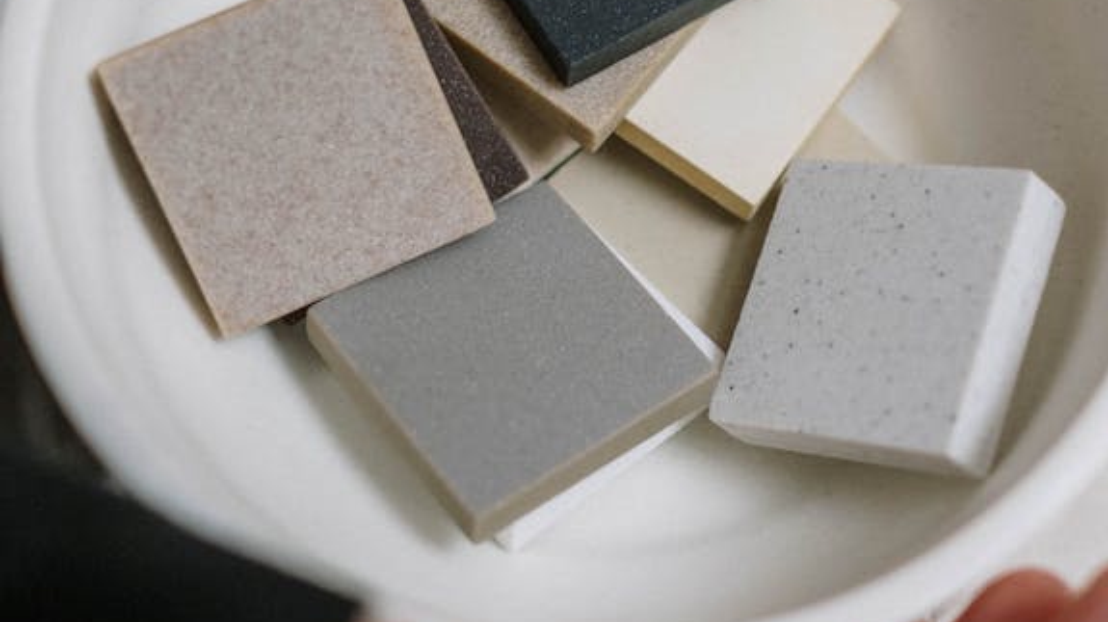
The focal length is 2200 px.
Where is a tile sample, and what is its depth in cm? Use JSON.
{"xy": [515, 359], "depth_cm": 33.4}
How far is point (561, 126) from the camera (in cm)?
35.6
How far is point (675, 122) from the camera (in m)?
0.35
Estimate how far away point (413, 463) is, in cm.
33.0
